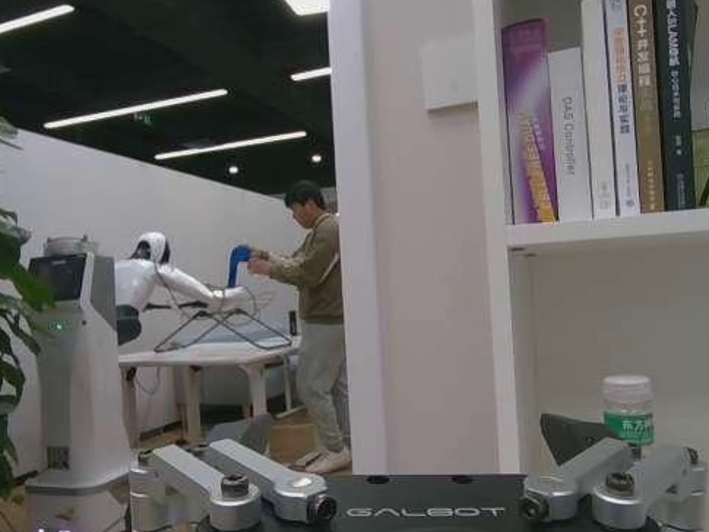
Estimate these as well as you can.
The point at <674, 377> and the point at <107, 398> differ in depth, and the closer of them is the point at <674, 377>.
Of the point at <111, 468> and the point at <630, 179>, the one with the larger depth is the point at <111, 468>.
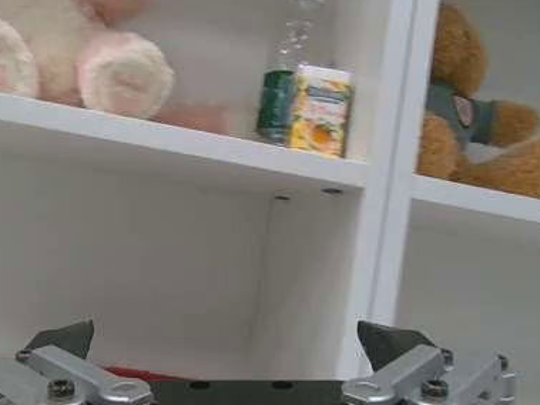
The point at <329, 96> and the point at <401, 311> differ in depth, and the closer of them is the point at <329, 96>.
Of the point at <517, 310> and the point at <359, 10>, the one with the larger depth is the point at <517, 310>.
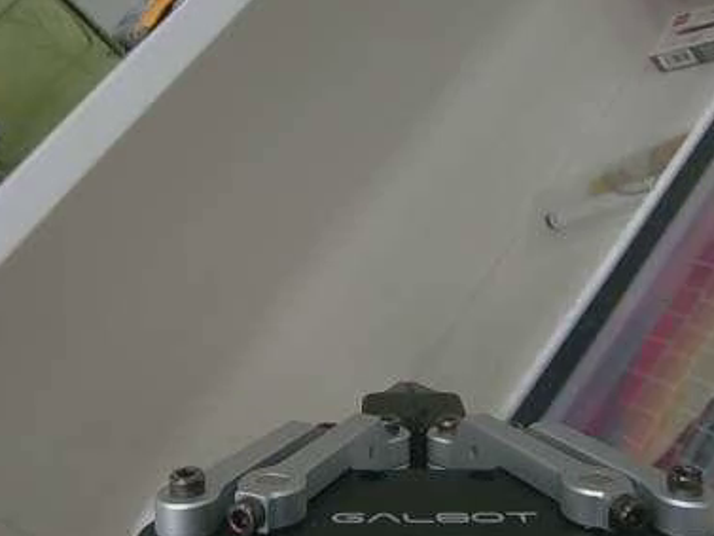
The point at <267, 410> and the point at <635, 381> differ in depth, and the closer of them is the point at <635, 381>.
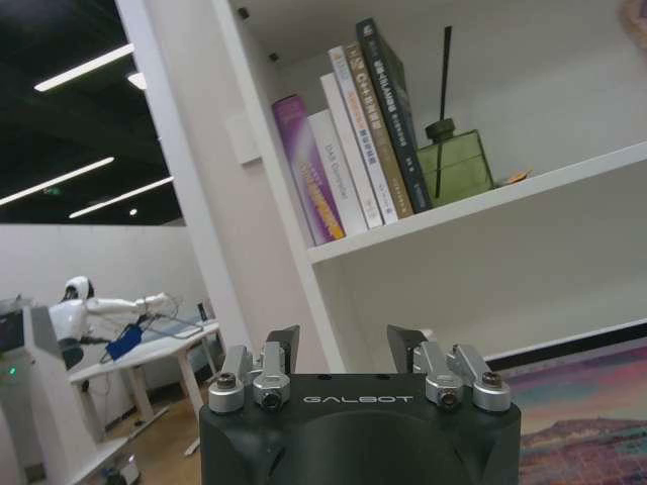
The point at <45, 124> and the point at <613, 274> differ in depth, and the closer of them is the point at <613, 274>.
